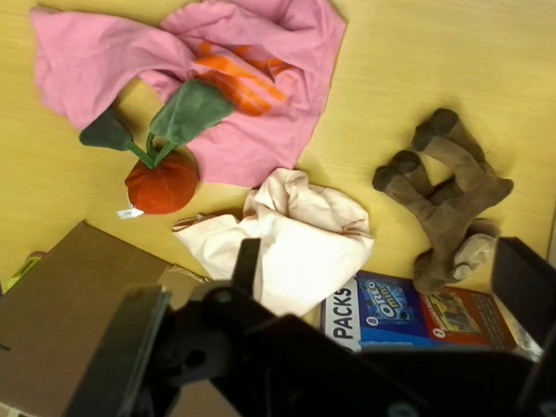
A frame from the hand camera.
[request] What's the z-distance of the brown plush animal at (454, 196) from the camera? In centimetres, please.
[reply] I'd say 47.7 centimetres.
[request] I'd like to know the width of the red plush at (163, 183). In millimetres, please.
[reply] I'd estimate 57 millimetres.
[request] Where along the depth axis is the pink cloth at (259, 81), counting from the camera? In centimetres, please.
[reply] Somewhere near 45.9 centimetres.
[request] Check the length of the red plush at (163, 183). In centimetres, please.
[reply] It's about 8.4 centimetres long.
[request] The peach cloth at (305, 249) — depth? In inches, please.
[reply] The camera is 20.0 inches from the peach cloth at (305, 249).
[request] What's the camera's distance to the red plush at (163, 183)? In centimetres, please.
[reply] About 48.1 centimetres from the camera.
